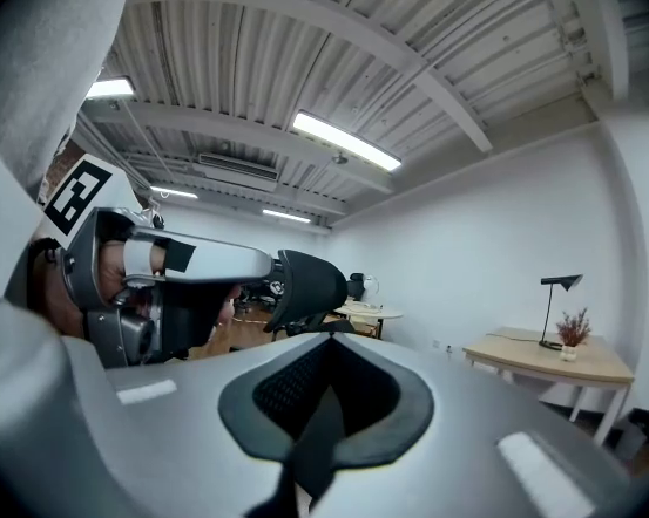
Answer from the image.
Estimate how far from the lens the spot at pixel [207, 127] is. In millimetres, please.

1693

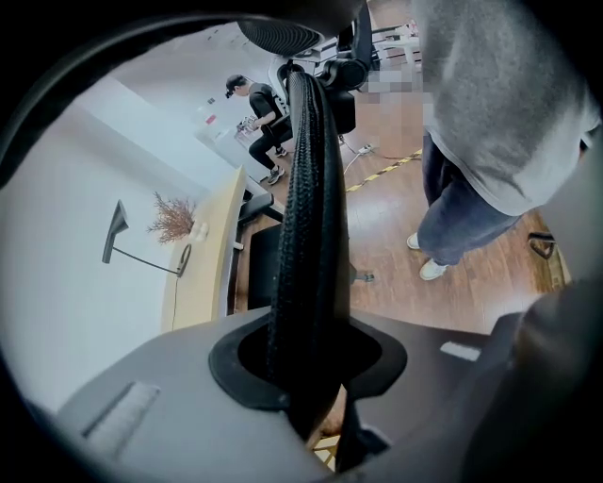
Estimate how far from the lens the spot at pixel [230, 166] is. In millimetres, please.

1542

